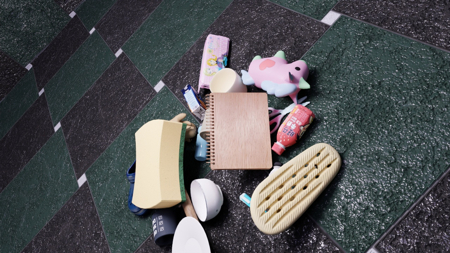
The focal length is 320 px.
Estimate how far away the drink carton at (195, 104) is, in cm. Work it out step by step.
Edge pixels: (184, 87), (203, 118)
Actual size across the line of sight ≈ 12.7 cm
Apparent size = √((203 - 184)² + (118 - 87)²) = 36 px
Distance = focal length × actual size / apparent size = 320 × 12.7 / 36 = 112.9 cm
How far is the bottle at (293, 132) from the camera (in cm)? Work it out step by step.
Edge pixels: (307, 108), (275, 152)
Actual size across the line of sight ≈ 14.3 cm
Apparent size = √((307 - 275)² + (152 - 108)²) = 54 px
Distance = focal length × actual size / apparent size = 320 × 14.3 / 54 = 84.7 cm
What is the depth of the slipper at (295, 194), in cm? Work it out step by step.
Edge pixels: (255, 225), (333, 147)
Actual size across the line of sight ≈ 25.8 cm
Apparent size = √((333 - 255)² + (225 - 147)²) = 110 px
Distance = focal length × actual size / apparent size = 320 × 25.8 / 110 = 75.1 cm
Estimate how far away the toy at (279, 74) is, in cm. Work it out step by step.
Edge pixels: (250, 63), (309, 87)
Actual size across the line of sight ≈ 18.6 cm
Apparent size = √((309 - 250)² + (87 - 63)²) = 64 px
Distance = focal length × actual size / apparent size = 320 × 18.6 / 64 = 93.0 cm
